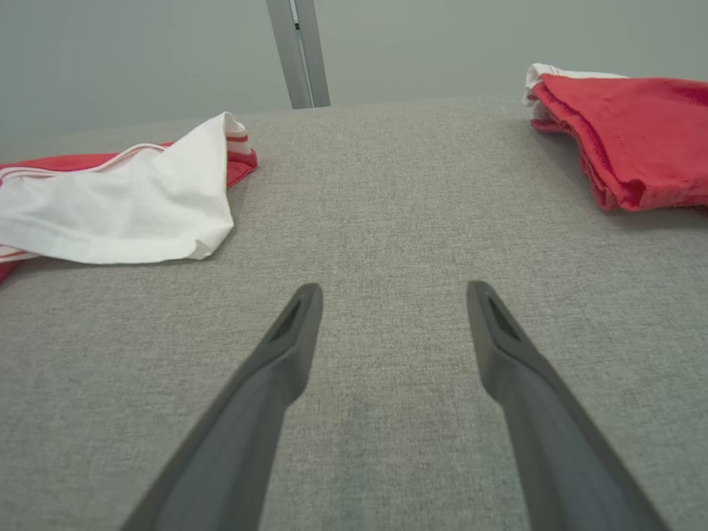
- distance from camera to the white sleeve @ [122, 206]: 22.0 cm.
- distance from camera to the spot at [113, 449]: 14.2 cm.
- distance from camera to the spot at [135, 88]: 68.7 cm.
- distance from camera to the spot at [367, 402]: 14.1 cm.
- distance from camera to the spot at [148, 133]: 36.4 cm.
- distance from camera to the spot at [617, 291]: 16.2 cm.
